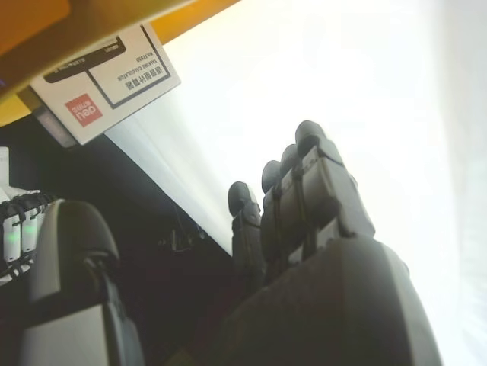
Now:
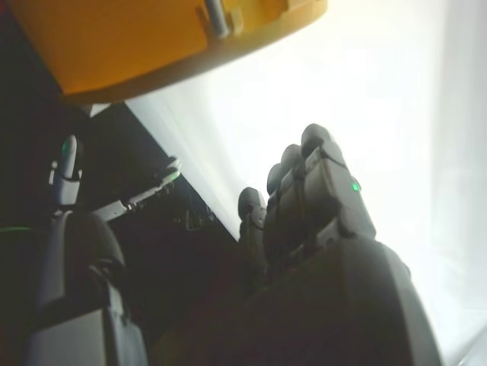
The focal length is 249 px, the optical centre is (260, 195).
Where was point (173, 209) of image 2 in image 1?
[157, 230]
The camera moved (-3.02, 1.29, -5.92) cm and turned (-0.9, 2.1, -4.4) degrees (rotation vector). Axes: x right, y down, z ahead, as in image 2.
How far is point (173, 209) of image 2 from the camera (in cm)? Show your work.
Same point in image 1: (157, 230)
Lens distortion: small
Corrected for the turn = (157, 230) rotated by (0.9, -2.1, 4.4) degrees = (144, 218)
Shift in x = 144 - 173 = -29 px
Pixels from centre = 144 - 260 = -116 px
Depth = (focal length * move right - pixels from centre * move ahead) / shift = (249 * (-3.02) - (-116) * (-5.92)) / (-29) = (-751.98 - 686.72) / (-29) = -1438.7 / (-29) = 49.6 cm
